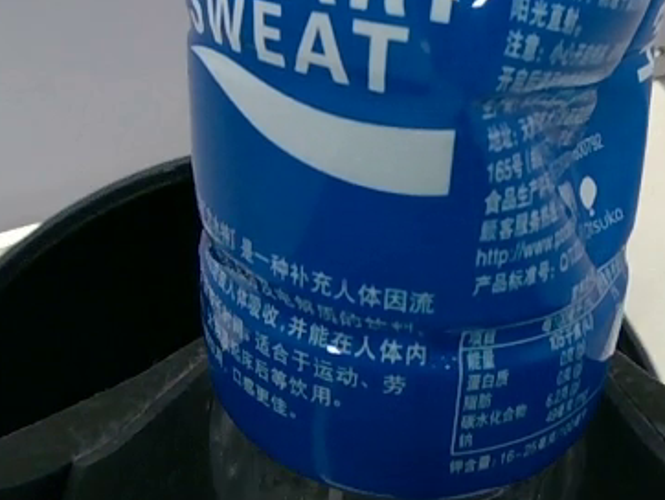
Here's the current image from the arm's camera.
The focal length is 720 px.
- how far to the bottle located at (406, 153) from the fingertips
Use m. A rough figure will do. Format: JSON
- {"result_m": 0.08}
